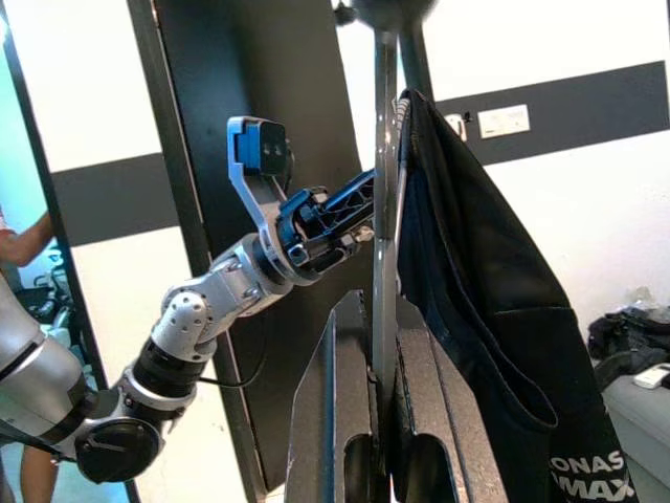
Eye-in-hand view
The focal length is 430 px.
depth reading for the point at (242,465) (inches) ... 45.5
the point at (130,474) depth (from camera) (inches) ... 14.3
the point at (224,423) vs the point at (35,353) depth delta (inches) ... 32.9
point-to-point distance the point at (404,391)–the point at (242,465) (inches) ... 49.5
